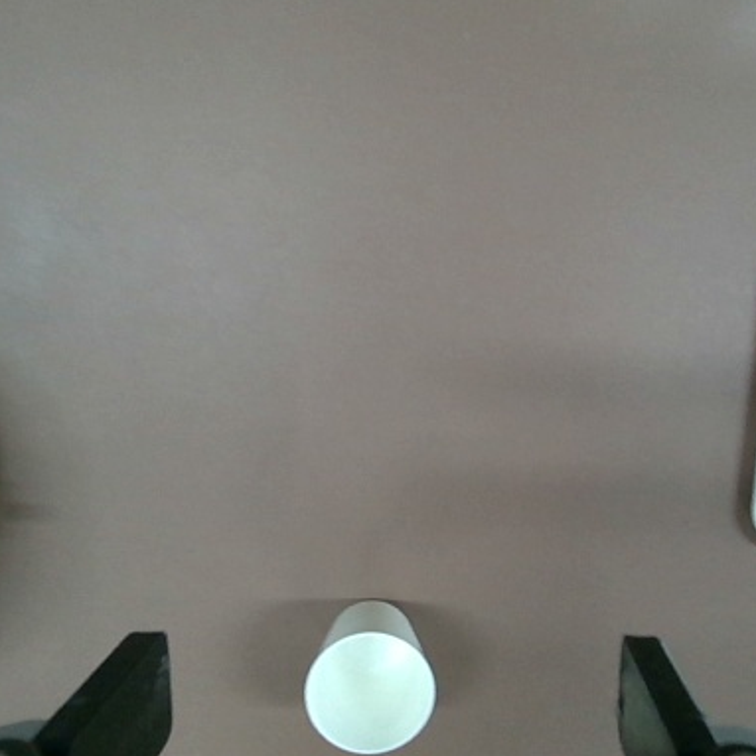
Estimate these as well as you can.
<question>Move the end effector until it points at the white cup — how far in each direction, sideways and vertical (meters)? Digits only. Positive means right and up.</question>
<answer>[-0.032, -0.141]</answer>
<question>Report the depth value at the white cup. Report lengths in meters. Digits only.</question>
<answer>0.458</answer>
